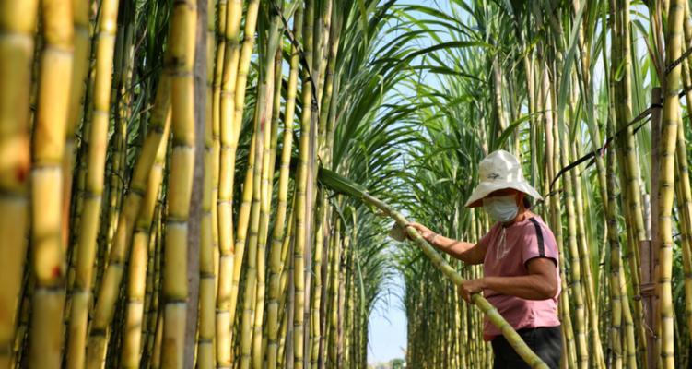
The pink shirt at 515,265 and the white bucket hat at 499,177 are 0.4 m apart.
